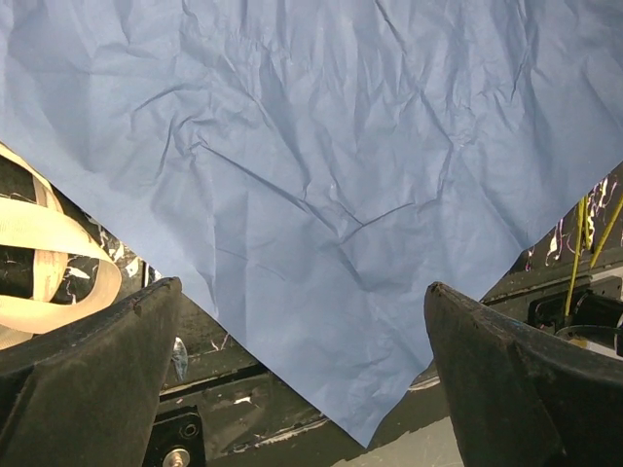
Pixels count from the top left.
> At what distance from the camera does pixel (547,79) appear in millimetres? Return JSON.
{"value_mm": 451}
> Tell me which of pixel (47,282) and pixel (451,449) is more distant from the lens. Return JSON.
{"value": "pixel (451,449)"}
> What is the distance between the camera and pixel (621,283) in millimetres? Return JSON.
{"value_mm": 614}
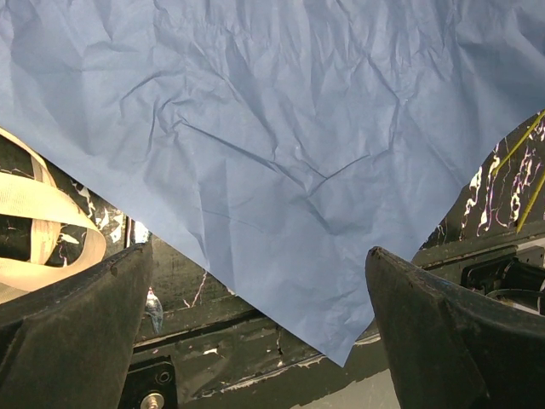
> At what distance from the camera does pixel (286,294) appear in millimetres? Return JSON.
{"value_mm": 365}
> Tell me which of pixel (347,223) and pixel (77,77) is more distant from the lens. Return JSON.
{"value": "pixel (347,223)"}
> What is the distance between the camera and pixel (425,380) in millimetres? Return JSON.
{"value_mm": 95}
